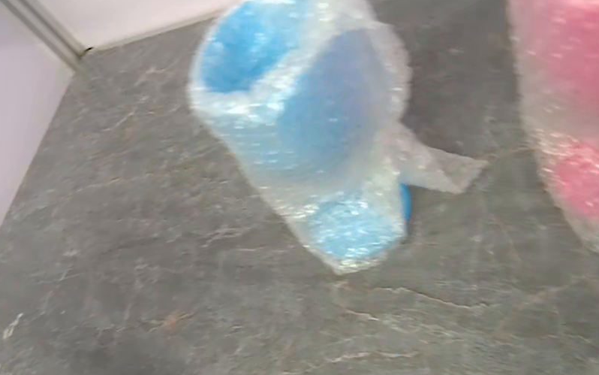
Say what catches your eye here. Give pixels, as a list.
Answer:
- blue wine glass [311,116]

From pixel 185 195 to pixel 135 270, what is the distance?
0.291ft

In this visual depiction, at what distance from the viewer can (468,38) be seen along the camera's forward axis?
45.4 cm

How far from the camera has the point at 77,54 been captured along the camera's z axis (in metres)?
0.836

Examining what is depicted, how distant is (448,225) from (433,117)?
9.0 cm

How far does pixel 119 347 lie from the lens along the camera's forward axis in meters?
0.445

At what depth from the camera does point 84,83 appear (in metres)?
0.753

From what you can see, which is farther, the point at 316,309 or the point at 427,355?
the point at 316,309

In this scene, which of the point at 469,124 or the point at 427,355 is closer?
the point at 427,355

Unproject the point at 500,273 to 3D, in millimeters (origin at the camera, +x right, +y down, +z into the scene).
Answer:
(117, 52, 343)

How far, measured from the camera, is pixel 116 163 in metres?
0.601

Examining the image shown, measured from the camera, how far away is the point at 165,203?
52.2 cm

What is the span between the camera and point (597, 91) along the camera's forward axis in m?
0.245

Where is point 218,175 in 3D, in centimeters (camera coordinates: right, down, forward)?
(-8.3, -1.1, 50.5)

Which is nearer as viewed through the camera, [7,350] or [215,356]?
[215,356]

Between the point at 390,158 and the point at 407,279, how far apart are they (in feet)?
0.260

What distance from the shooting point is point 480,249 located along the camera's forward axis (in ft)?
1.168

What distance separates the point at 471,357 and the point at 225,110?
0.199 meters
